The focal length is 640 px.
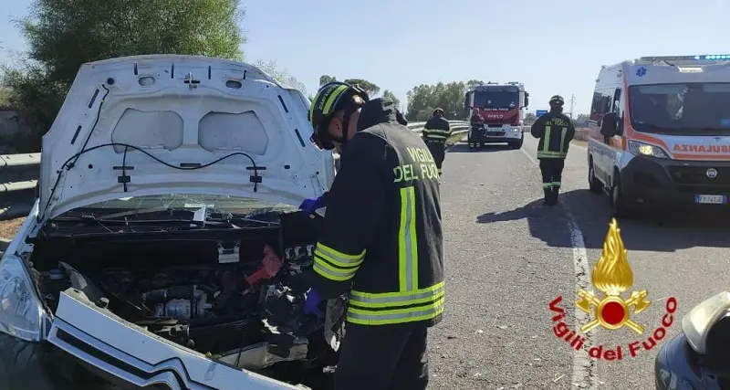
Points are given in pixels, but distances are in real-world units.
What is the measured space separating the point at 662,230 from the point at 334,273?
305 inches

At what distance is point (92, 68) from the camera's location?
3645mm

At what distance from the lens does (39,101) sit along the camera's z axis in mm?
19203

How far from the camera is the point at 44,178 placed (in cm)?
363

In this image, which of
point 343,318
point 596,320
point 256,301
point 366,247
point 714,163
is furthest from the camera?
point 714,163

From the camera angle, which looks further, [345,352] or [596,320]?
[596,320]

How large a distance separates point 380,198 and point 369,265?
0.28m

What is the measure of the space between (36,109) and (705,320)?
62.7ft

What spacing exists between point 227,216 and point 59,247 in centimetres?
105

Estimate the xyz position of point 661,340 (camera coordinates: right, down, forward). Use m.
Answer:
(2.16, 1.06, 4.68)

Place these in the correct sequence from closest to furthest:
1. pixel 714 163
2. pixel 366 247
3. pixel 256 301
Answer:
pixel 366 247 → pixel 256 301 → pixel 714 163

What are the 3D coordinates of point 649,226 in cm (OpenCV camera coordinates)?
(405, 46, 916)

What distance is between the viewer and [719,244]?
26.0ft

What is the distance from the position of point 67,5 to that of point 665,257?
19.7m

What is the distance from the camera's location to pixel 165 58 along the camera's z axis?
12.2ft

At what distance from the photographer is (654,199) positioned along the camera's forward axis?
9047mm

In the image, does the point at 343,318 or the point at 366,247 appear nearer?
the point at 366,247

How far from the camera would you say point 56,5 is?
67.3 feet

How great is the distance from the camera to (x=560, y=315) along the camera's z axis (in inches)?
203

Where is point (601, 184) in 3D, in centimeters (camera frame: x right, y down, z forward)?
(451, -19, 1222)

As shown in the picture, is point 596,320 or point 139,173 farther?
point 596,320

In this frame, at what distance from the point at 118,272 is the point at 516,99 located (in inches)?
945

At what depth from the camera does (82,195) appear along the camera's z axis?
12.1ft
